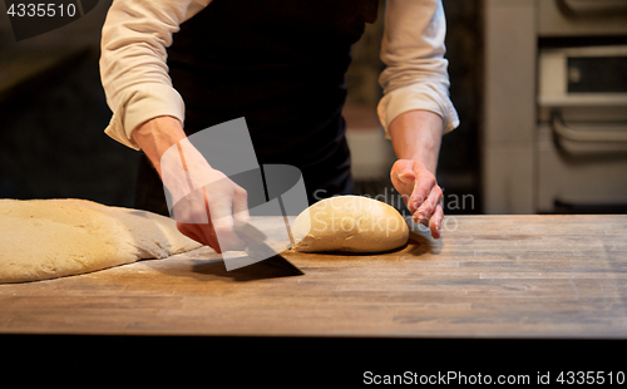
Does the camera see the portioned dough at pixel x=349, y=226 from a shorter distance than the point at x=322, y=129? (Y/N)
Y
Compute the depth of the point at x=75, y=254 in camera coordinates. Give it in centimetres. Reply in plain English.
The camera is separated from the point at x=75, y=254 by 104.0 cm.
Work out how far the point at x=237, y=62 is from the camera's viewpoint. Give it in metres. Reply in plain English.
The distance from the camera to the point at x=237, y=62 is 1.269 m.
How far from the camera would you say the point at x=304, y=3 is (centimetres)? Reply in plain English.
Relative to the camera, the point at x=304, y=3 sits at a depth of 123.5 cm.
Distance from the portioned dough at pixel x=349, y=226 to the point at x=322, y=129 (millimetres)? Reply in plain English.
Taking depth into account, the point at x=322, y=129 and the portioned dough at pixel x=349, y=226 are 325 mm apart.
